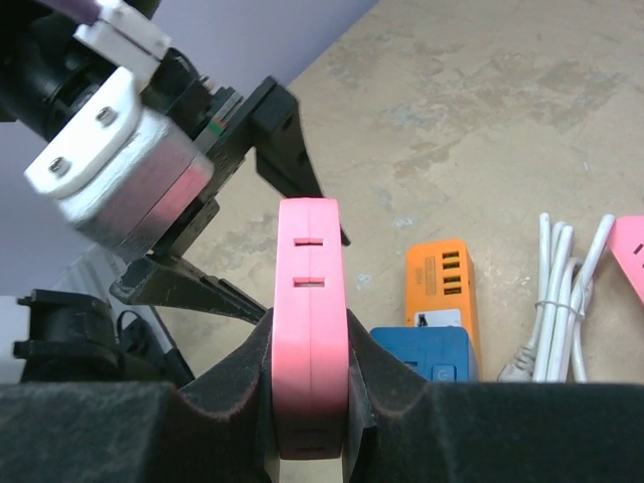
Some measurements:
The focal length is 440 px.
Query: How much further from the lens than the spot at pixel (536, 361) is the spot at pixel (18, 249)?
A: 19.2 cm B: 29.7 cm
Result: B
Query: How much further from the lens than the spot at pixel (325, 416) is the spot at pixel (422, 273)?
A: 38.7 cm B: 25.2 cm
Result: B
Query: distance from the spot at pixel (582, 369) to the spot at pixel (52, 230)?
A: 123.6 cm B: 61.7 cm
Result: B
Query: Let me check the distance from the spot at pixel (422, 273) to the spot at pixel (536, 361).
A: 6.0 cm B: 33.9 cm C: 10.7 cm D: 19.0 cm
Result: C
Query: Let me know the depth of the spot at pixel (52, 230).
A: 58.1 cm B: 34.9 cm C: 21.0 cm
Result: A
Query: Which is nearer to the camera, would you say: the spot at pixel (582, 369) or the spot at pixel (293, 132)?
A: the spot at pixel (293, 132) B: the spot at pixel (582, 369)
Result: A
